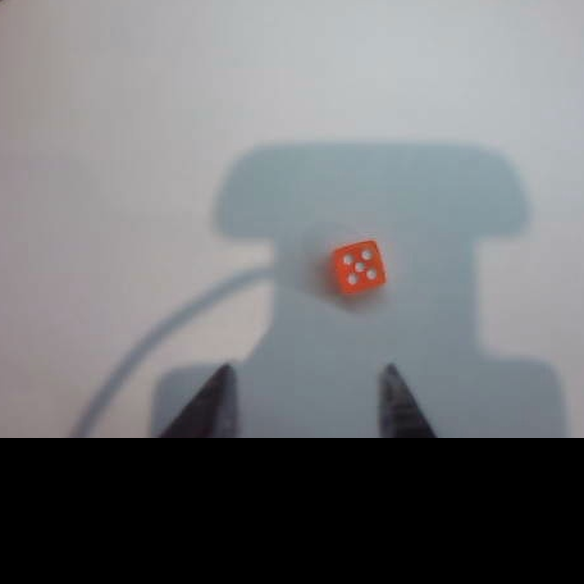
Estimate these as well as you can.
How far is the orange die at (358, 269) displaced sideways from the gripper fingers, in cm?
0.7 right
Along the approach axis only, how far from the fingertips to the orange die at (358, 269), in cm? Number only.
4.6
